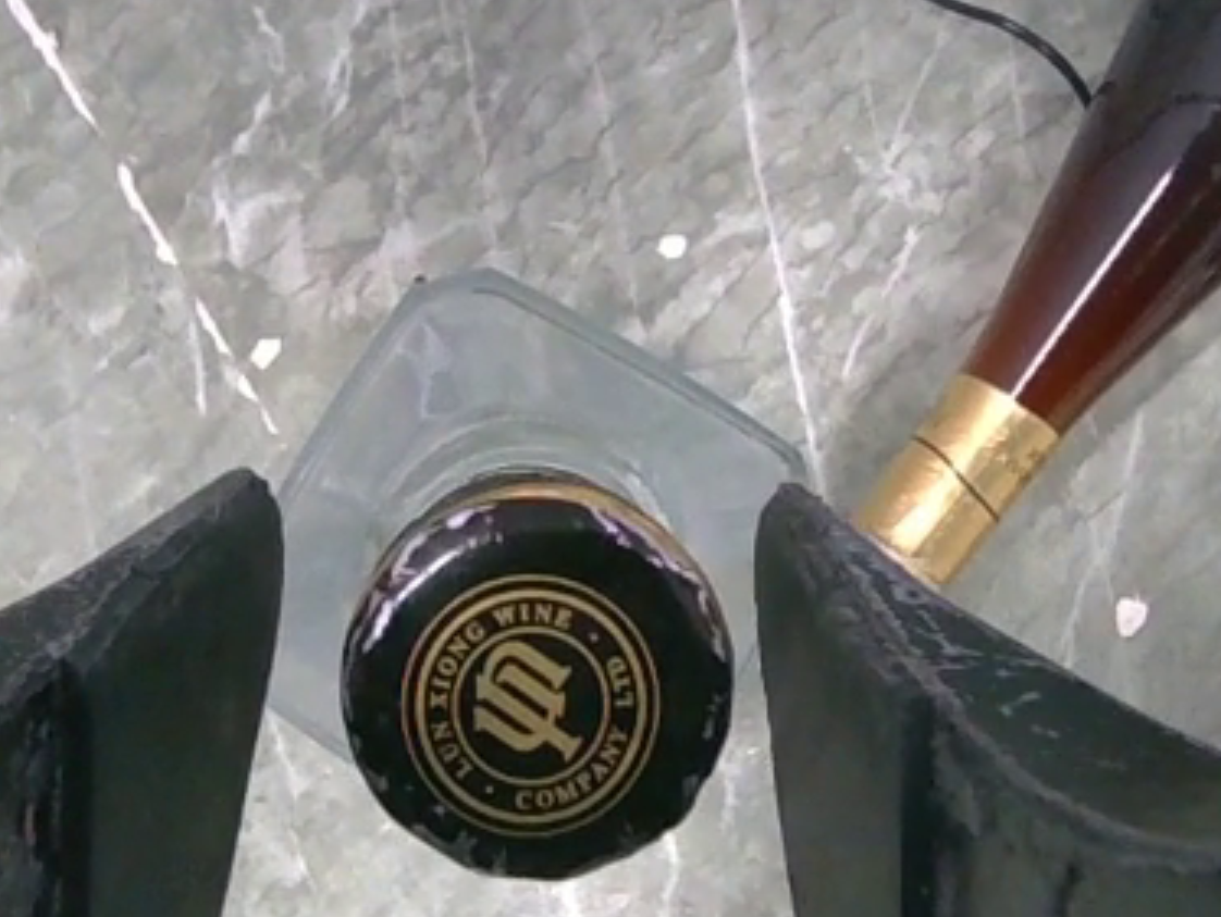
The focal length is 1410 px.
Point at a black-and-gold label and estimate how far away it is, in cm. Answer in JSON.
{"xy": [533, 699], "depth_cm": 9.9}
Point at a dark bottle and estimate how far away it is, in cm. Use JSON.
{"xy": [1216, 135], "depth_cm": 33.1}
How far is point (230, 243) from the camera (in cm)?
37.7
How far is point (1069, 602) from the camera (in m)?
0.381
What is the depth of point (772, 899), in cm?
37.2
